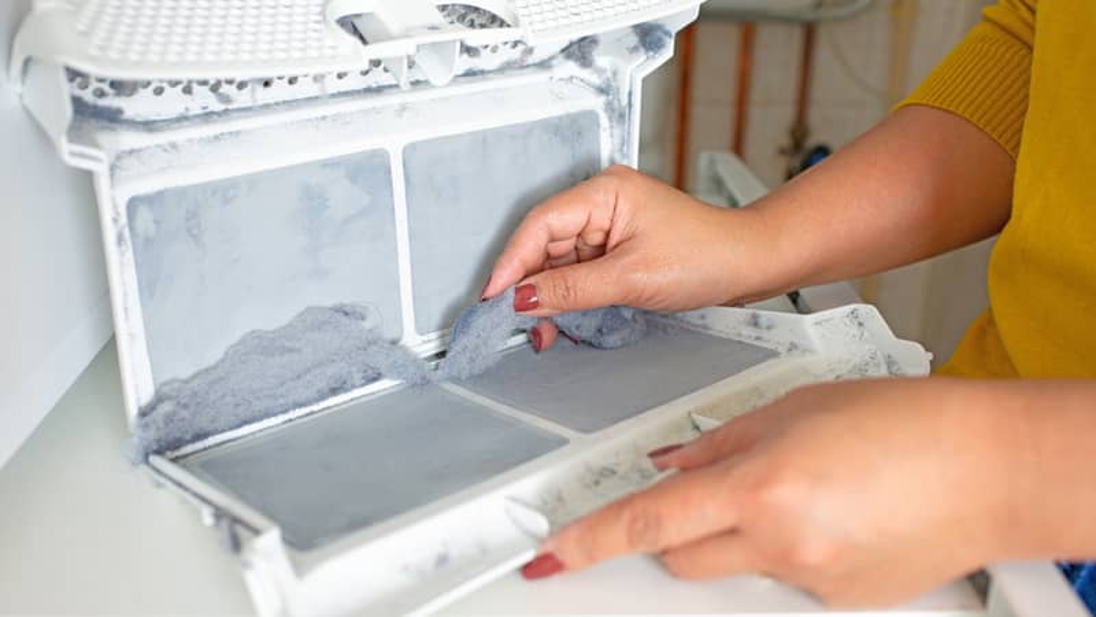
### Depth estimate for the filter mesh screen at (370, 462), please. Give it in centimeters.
75.1cm.

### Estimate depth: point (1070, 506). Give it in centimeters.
66.2cm.

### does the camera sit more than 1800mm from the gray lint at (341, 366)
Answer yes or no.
No.

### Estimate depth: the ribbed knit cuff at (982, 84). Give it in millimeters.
966mm.

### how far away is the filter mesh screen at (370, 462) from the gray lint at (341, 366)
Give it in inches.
3.4in.

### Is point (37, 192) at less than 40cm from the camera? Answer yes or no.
No.

